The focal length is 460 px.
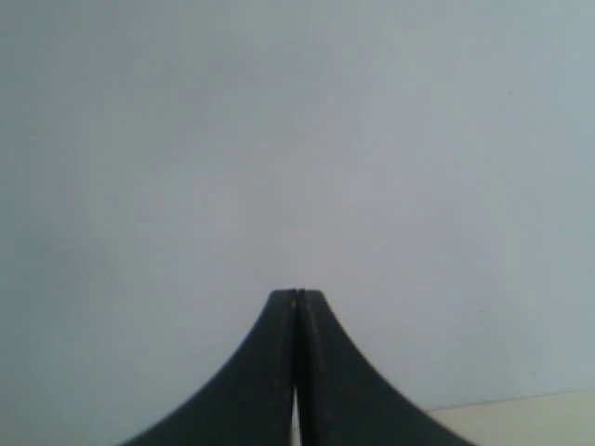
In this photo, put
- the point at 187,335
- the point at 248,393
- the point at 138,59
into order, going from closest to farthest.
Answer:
the point at 248,393 → the point at 138,59 → the point at 187,335

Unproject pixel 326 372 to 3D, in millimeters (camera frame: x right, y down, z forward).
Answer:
(5, 29, 79)

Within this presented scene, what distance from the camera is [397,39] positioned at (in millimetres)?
677

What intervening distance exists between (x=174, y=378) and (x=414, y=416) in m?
0.730

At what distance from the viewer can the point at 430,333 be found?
75.9cm

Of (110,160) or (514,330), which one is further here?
(514,330)

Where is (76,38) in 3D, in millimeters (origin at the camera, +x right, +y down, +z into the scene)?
(-299, -224, 631)

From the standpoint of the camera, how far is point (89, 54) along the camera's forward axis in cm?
63.6

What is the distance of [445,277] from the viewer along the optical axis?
746mm

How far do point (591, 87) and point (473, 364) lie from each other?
19.04 inches

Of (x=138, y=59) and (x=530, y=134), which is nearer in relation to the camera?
(x=138, y=59)

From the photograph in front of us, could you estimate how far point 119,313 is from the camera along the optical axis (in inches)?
27.46

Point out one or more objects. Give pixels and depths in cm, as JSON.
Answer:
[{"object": "grey-white wall", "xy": [297, 139], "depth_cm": 68.3}]

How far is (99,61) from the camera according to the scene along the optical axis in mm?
638

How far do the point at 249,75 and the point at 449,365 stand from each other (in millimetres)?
570

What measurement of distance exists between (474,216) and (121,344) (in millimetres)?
586

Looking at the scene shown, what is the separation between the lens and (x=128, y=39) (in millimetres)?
637

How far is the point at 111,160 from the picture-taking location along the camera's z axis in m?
0.661
